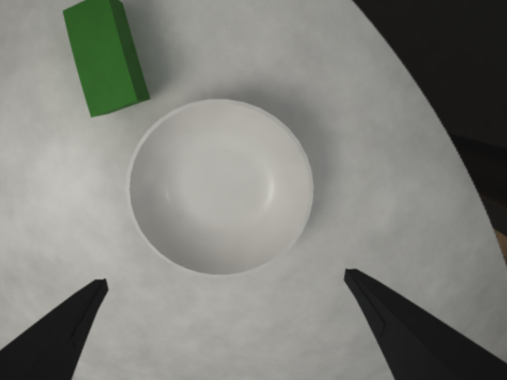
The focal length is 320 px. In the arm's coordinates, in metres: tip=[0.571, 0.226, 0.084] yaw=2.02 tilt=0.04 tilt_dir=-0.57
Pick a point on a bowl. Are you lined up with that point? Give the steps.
Bowl: at (219, 188)
Where the gripper would land: (228, 183)
Gap right in the image ≈ -0.008 m
Gap up in the image ≈ -0.004 m
Image right, in the arm's axes = (cos(yaw), sin(yaw)) = (cos(2.02), sin(2.02)) = (-0.434, 0.901)
Image up, in the arm's axes = (-sin(yaw), cos(yaw)) = (-0.901, -0.434)
Move = gap right × image right + gap up × image up = -0.008 × (-0.434, 0.901) + (-0.004) × (-0.901, -0.434) = (0.007, -0.005) m
New position = tip + move = (0.571, 0.226) + (0.007, -0.005) = (0.578, 0.221) m
Length of the move = √(0.007² + (-0.005)²) = 0.009 m
Lined up (within 0.02 m)? 0.009 < 0.02, so yes
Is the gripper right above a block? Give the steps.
Block: at (104, 55)
Where the gripper would land: (228, 183)
Gap right in the image ≈ -0.083 m
Gap up in the image ≈ 0.106 m
Image right, in the arm's axes = (cos(yaw), sin(yaw)) = (cos(2.02), sin(2.02)) = (-0.434, 0.901)
Image up, in the arm's axes = (-sin(yaw), cos(yaw)) = (-0.901, -0.434)
Move = gap right × image right + gap up × image up = -0.083 × (-0.434, 0.901) + 0.106 × (-0.901, -0.434) = (-0.059, -0.121) m
New position = tip + move = (0.571, 0.226) + (-0.059, -0.121) = (0.512, 0.105) m
Length of the move = √((-0.059)² + (-0.121)²) = 0.135 m
Lined up (within 0.02 m)? 0.135 ≥ 0.02, so no
